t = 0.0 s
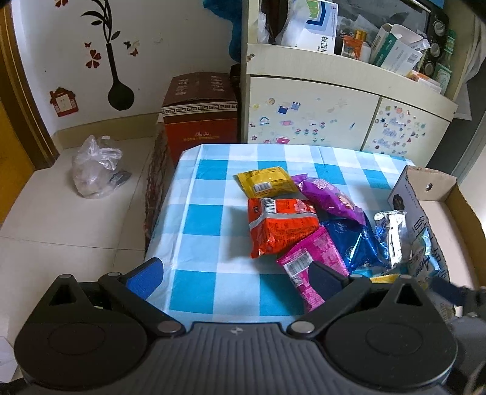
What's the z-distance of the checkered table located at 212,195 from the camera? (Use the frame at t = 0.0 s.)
35.9 cm
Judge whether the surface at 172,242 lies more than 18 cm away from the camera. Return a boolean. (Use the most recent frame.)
true
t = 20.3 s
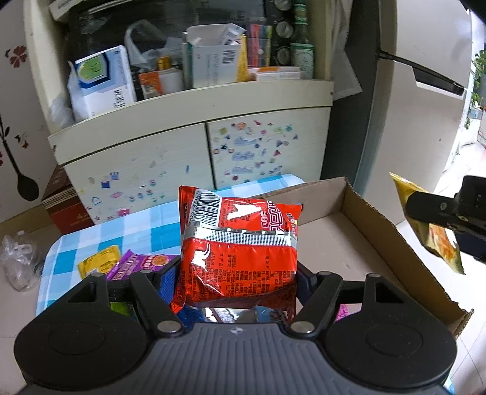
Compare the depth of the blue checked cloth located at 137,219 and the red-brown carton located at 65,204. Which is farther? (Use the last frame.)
the red-brown carton
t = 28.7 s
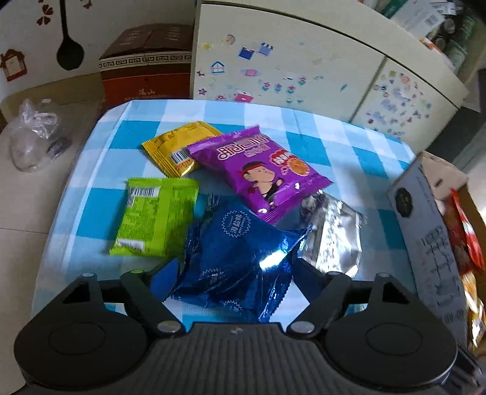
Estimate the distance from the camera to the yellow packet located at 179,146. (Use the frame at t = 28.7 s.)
22.1 cm
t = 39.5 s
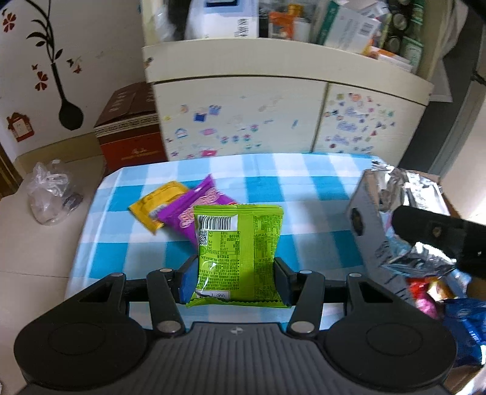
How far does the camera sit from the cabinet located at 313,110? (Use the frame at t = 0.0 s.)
38.1 cm
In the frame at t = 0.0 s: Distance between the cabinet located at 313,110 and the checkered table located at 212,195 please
24.7 cm
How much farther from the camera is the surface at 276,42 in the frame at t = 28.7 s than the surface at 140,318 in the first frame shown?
15.9 cm
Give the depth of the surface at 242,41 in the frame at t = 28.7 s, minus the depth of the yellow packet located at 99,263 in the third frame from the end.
-8.5 cm
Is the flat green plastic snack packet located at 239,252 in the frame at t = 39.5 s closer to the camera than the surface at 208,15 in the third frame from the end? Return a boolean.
true
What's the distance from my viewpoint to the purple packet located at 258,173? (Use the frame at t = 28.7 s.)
19.2 cm
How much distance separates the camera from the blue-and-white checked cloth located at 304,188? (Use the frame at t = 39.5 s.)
33.8 cm
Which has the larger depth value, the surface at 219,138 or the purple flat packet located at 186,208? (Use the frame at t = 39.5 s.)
the surface at 219,138
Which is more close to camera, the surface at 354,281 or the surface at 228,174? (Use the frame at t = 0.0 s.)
the surface at 354,281
